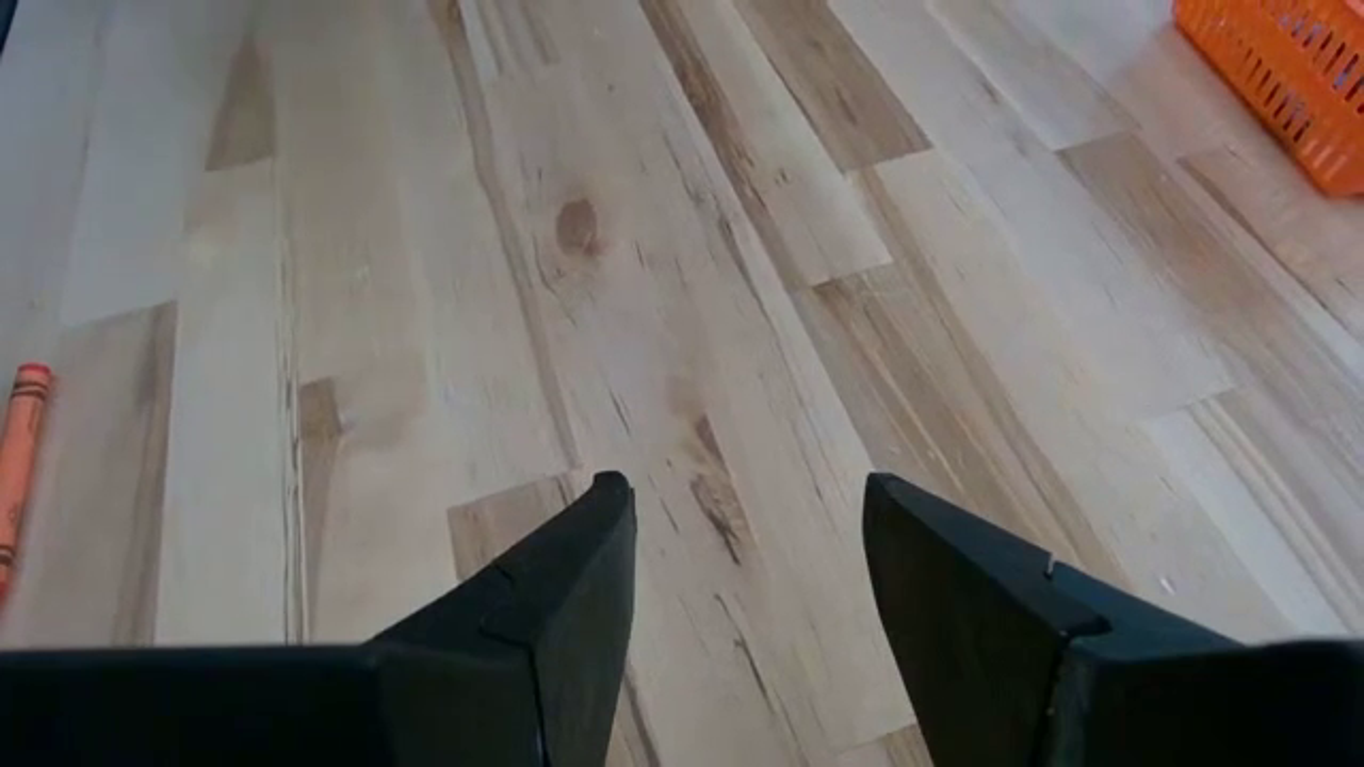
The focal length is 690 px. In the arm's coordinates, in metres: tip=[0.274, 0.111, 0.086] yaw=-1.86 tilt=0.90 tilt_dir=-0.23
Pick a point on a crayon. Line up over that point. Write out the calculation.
Crayon: at (22, 480)
Spot straight below the gripper: (764, 631)
Offset right in the image ≈ -0.238 m
Offset up in the image ≈ 0.047 m
Image right, in the arm's axes = (cos(yaw), sin(yaw)) = (cos(-1.86), sin(-1.86)) = (-0.285, -0.958)
Image up, in the arm's axes = (-sin(yaw), cos(yaw)) = (0.958, -0.285)
Move = offset right × image right + offset up × image up = -0.238 × (-0.285, -0.958) + 0.047 × (0.958, -0.285) = (0.113, 0.215) m
New position = tip + move = (0.274, 0.111) + (0.113, 0.215) = (0.387, 0.326) m
Length of the move = √(0.113² + 0.215²) = 0.243 m
Already lined up (within 0.02 m)? 0.243 ≥ 0.02, so no
